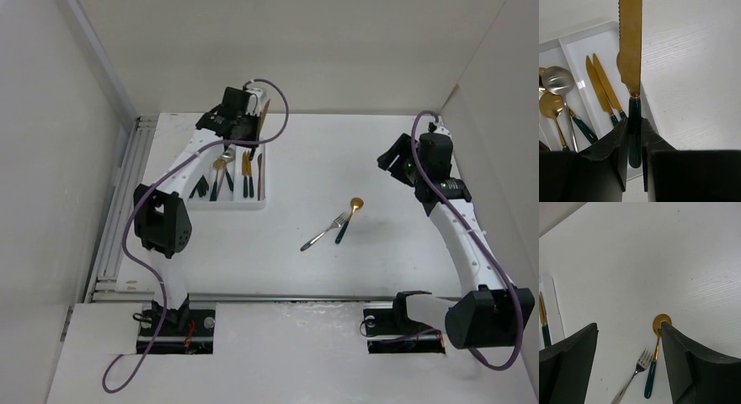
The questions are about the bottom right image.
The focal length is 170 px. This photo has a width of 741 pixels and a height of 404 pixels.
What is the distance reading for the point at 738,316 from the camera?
0.301 metres

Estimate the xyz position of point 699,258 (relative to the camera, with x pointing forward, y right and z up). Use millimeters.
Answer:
(336, 118, 89)

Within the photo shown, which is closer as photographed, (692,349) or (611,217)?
(692,349)

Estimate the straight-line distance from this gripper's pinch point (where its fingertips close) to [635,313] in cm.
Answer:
23.8

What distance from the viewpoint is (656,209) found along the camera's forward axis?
1.254 feet

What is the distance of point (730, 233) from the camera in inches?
12.46

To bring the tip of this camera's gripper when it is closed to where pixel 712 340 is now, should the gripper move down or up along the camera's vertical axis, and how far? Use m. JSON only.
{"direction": "down", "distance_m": 0.051}

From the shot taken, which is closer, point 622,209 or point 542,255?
point 622,209

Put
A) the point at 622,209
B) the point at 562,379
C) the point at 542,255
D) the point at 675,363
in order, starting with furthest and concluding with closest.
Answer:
the point at 542,255 > the point at 622,209 > the point at 675,363 > the point at 562,379

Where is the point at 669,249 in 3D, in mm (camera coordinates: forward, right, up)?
(363, 63, 116)

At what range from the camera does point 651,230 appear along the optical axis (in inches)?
15.08

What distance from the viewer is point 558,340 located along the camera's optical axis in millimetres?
455

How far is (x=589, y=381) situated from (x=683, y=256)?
1.259 feet

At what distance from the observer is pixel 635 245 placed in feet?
1.307

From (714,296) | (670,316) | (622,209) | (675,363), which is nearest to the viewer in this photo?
(675,363)

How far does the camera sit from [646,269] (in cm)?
38.3

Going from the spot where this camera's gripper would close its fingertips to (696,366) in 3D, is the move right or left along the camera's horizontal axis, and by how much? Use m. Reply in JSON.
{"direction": "right", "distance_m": 0.031}

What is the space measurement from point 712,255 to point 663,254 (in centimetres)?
9.8

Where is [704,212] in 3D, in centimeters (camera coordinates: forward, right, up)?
(33.9, 13.0, 18.4)

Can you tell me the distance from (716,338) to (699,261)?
151mm

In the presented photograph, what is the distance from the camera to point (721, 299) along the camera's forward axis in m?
0.314

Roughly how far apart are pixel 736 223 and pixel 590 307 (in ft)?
1.232

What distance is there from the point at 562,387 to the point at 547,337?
0.483 meters

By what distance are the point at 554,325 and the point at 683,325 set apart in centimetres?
35.5

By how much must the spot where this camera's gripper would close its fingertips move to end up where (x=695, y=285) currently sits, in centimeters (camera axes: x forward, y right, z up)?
(18.7, 12.0, 5.6)

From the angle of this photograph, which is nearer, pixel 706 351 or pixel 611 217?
pixel 706 351

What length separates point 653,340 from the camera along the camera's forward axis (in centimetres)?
36.4
